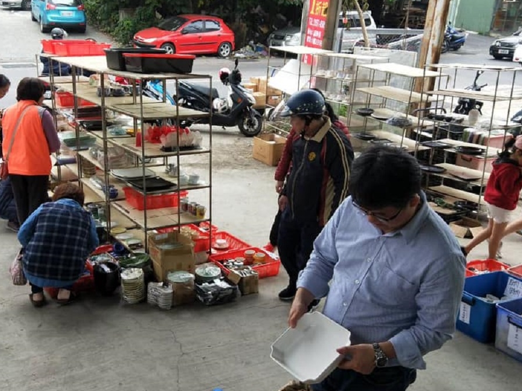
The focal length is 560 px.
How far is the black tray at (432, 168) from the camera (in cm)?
717.2
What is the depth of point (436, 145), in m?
7.070
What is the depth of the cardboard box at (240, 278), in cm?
508.2
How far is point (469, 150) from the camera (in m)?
6.934
